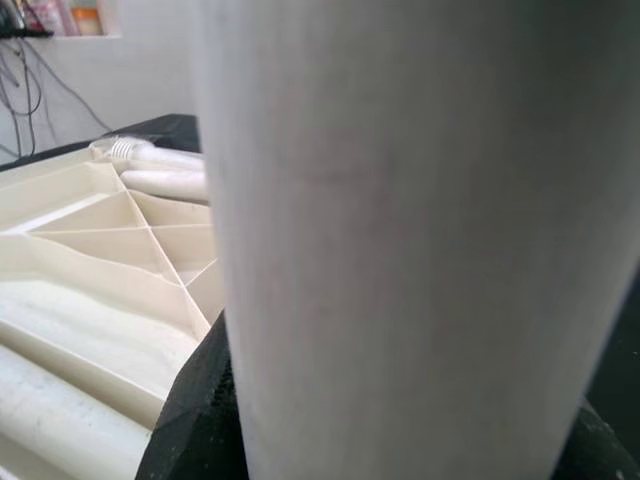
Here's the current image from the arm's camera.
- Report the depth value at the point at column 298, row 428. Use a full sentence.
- The picture puts the point at column 298, row 428 at a depth of 6.0 centimeters.
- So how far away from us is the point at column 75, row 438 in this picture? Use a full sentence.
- The z-distance from the camera to the point at column 75, row 438 is 13.8 centimeters.
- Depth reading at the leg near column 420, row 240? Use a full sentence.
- In camera coordinates, the leg near column 420, row 240 has a depth of 4.7 centimeters.
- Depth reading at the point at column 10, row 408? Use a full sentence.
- From the lens, the point at column 10, row 408 is about 14.8 centimeters away.
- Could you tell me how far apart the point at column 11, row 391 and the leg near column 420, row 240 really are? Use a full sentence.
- The distance of the point at column 11, row 391 from the leg near column 420, row 240 is about 17.6 centimeters.
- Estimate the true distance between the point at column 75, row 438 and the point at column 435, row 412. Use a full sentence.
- A straight line from the point at column 75, row 438 to the point at column 435, row 412 would be 13.5 centimeters long.
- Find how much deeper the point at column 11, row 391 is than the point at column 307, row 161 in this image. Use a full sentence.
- From the camera, the point at column 11, row 391 is more distant than the point at column 307, row 161 by 10.8 centimeters.
